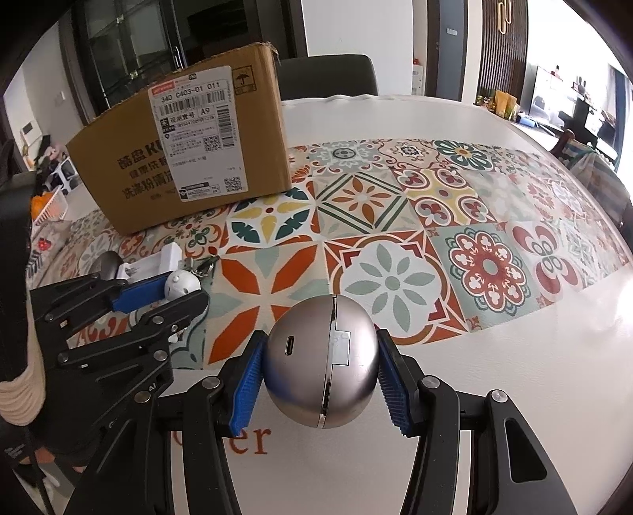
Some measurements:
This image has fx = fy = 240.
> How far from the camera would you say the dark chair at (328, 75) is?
57 centimetres
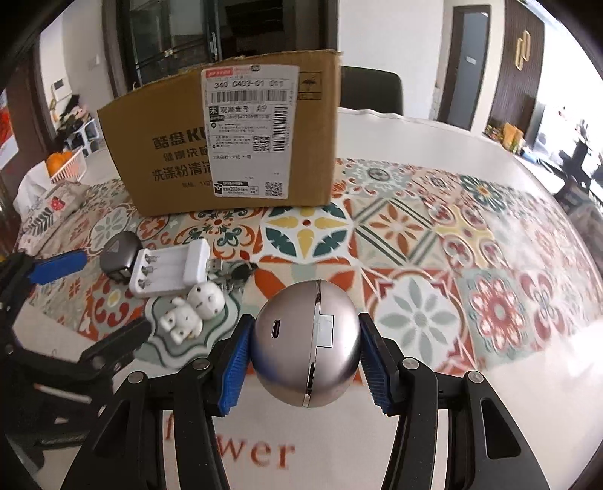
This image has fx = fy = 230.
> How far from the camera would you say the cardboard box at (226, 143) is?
18 centimetres
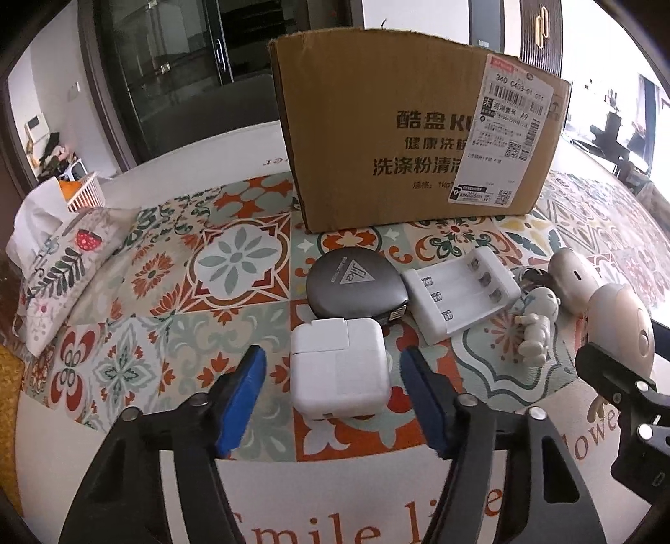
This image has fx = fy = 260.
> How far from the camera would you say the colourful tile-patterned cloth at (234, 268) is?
20 centimetres
